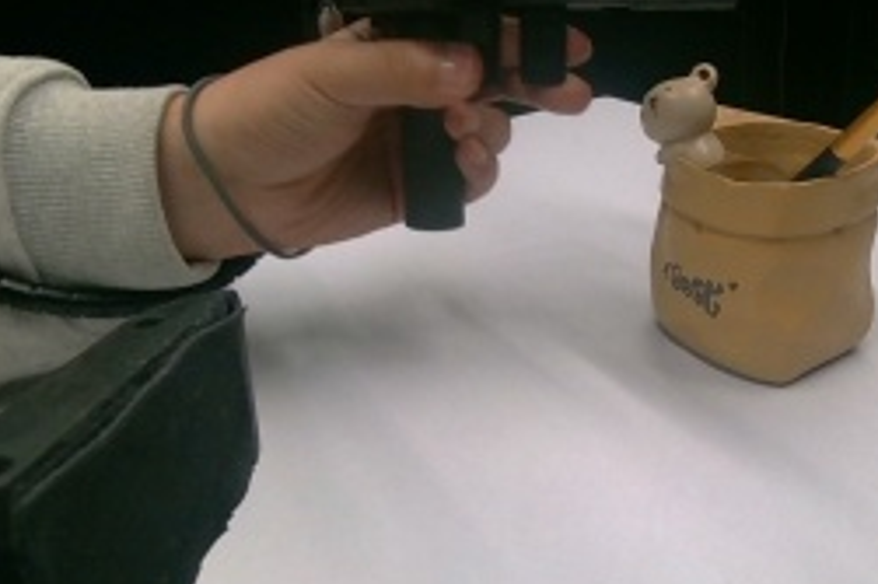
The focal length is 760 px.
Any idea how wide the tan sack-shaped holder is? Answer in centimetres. I'd put it at 7.7 cm.
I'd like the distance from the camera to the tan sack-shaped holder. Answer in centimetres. Somewhere near 25.2 cm.
